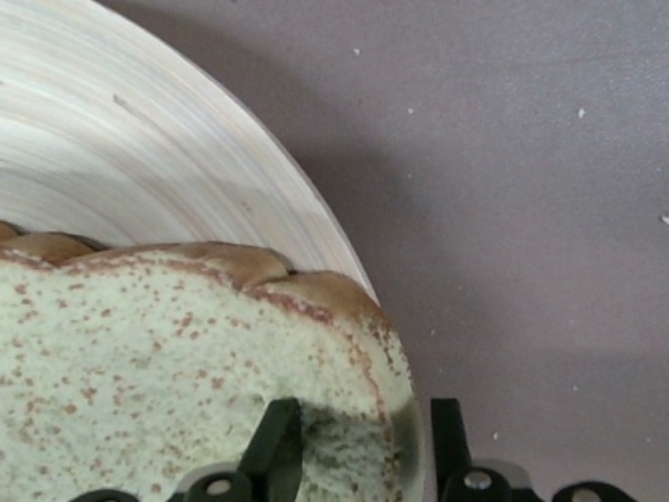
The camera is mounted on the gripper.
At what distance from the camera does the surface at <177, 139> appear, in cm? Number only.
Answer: 16.7
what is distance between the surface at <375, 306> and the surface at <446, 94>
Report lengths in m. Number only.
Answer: 0.075
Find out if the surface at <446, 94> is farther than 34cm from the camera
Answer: Nope
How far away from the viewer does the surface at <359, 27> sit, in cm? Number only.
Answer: 19.0
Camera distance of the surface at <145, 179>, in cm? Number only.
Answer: 17.8
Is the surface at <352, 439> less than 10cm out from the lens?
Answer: Nope
